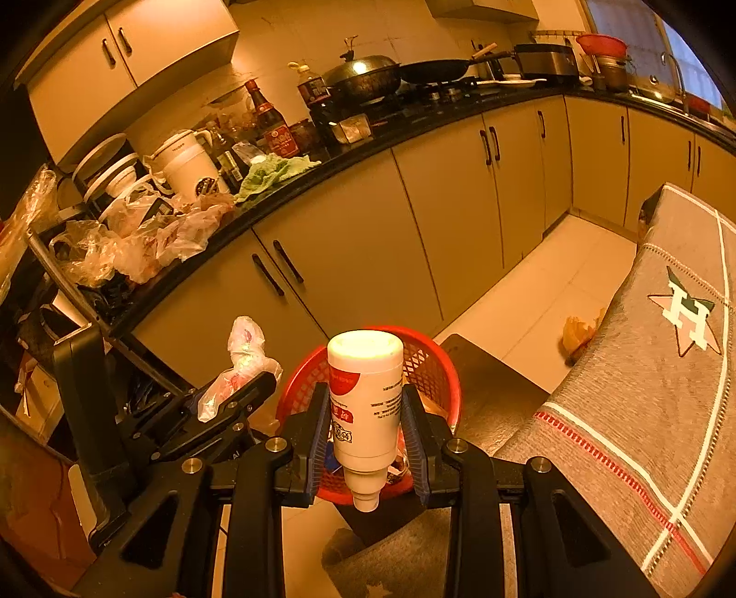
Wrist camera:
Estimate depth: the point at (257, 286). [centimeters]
63 centimeters.
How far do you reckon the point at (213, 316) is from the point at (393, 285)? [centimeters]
52 centimeters.
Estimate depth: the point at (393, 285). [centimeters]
85 centimeters.
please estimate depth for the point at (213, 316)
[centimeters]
61 centimeters.
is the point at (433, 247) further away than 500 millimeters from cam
Yes.
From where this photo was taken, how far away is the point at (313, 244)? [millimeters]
652 millimeters.
